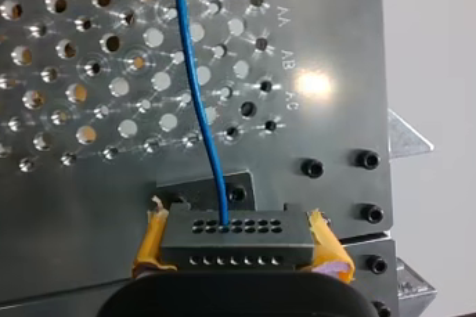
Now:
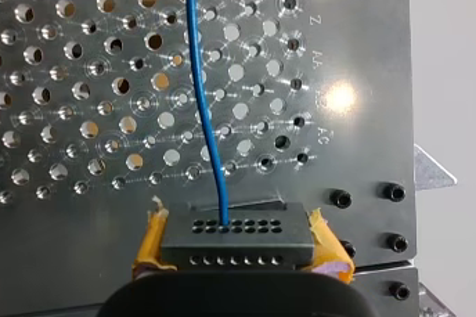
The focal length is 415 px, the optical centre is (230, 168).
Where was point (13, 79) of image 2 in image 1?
out of view
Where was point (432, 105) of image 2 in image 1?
[405, 69]
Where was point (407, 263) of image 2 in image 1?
[383, 235]
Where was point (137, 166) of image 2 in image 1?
[90, 139]
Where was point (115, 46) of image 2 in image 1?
[58, 4]
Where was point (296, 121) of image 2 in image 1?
[263, 85]
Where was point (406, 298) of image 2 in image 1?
[383, 271]
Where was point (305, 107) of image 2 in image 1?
[271, 69]
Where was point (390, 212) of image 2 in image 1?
[365, 181]
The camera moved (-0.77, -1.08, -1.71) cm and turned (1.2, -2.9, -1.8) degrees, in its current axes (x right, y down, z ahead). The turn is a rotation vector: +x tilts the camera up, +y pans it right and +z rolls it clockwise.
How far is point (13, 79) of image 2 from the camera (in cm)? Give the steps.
Match in image 1: out of view, so can't triangulate
Depth by eye ≈ 21.1 cm
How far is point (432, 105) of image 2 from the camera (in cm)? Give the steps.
Match in image 1: (405, 69)
Lens distortion: small
Corrected for the turn = (405, 69) rotated by (-1.2, 2.9, 1.8) degrees = (432, 82)
Shift in y = 82 - 105 = -23 px
Pixels from centre = 82 - 168 = -86 px
Depth = (focal length · move down - pixels from centre · move ahead) / shift = (415 · (-1.08) - (-86) · (-1.71)) / (-23) = (-448.2 - 147.06) / (-23) = -595.26 / (-23) = 25.9 cm
